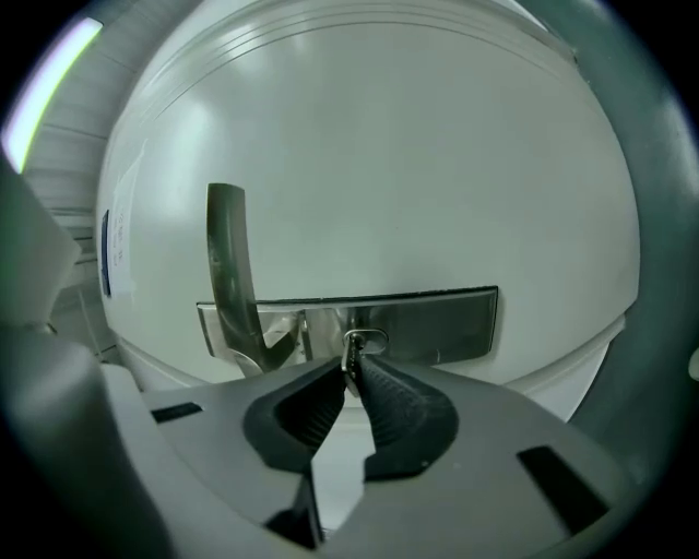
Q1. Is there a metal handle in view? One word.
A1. Yes

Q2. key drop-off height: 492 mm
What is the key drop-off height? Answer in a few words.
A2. 492 mm

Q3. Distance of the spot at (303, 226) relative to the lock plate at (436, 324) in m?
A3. 0.146 meters

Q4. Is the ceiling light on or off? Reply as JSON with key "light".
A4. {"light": "on"}

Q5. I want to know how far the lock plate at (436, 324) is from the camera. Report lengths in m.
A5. 0.137 meters

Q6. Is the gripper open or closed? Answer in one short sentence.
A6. The gripper is closed on a small metal object.

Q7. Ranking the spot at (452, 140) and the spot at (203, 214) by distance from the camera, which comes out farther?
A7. the spot at (203, 214)

